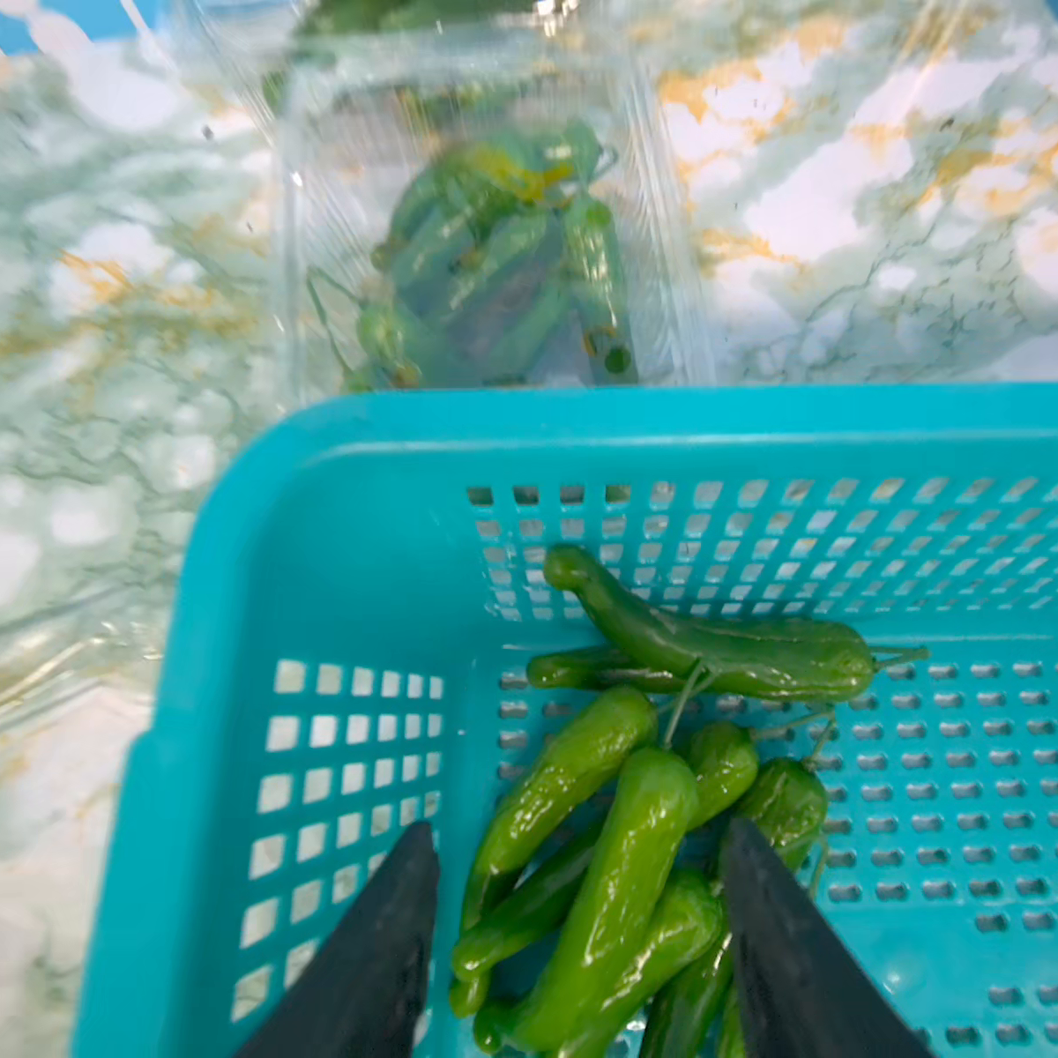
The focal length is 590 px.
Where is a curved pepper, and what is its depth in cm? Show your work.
Position in the image: (646, 824)
Endpoints: (578, 893), (648, 926)
Size in the image = √((648 - 578)² + (926 - 893)²) = 77 px
Actual size ≈ 1.7 cm
Depth = focal length × actual size / size in the image = 590 × 1.7 / 77 = 13.0 cm
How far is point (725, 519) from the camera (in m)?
0.14
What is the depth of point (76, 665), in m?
0.21
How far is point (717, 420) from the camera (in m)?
0.12
